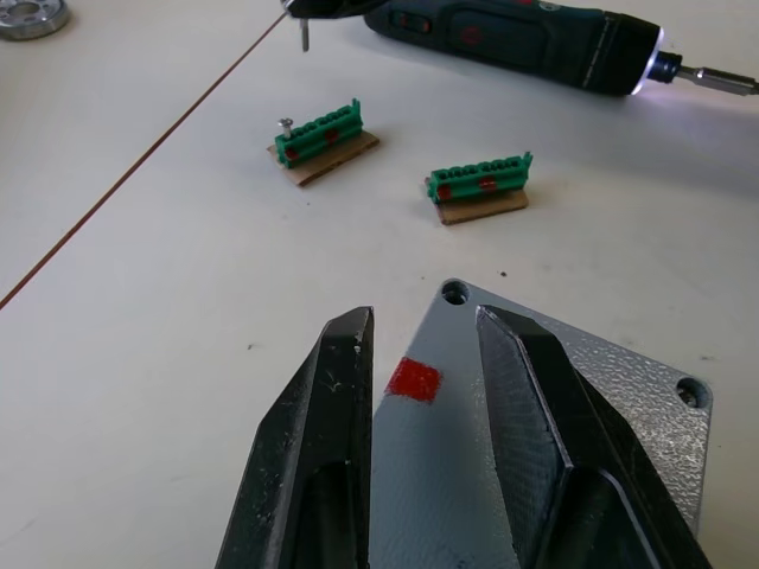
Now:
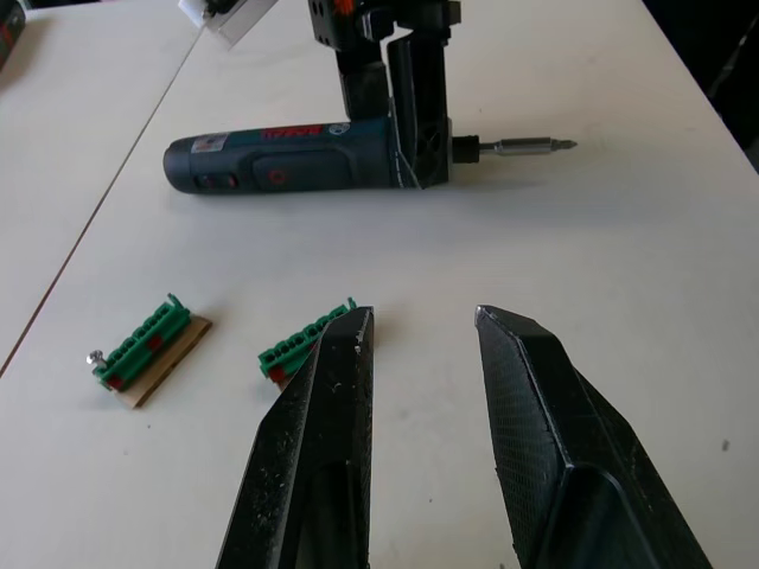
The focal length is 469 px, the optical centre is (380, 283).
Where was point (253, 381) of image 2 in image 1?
[411, 198]
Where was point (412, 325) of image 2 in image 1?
[568, 201]
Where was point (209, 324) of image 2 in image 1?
[376, 141]
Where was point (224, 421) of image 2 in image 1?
[378, 220]
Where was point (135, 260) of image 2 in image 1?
[313, 70]
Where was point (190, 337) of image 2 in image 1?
[358, 145]
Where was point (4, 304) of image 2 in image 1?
[188, 69]
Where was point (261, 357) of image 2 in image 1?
[435, 173]
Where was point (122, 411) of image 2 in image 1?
[287, 184]
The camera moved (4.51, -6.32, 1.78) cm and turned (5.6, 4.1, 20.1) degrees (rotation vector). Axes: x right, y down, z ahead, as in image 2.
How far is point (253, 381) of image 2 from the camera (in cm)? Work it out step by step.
In image 1: (411, 198)
Lens distortion: small
With the camera's turn undone = (411, 198) rotated by (-5.6, -4.1, -20.1) degrees = (355, 244)
Disparity in y = 244 - 381 = -137 px
Pixels from centre = 244 - 283 = -39 px
Depth = (focal length * move down - pixels from centre * move ahead) / disparity = (469 * (-6.32) - (-39) * 1.78) / (-137) = (-2964.08 - (-69.42)) / (-137) = -2894.66 / (-137) = 21.1 cm
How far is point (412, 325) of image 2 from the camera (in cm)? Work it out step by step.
In image 1: (568, 201)
Lens distortion: small
With the camera's turn undone = (568, 201) rotated by (-5.6, -4.1, -20.1) degrees = (498, 197)
Disparity in y = 197 - 325 = -128 px
Pixels from centre = 197 - 283 = -86 px
Depth = (focal length * move down - pixels from centre * move ahead) / disparity = (469 * (-6.32) - (-86) * 1.78) / (-128) = (-2964.08 - (-153.08)) / (-128) = -2811 / (-128) = 22.0 cm
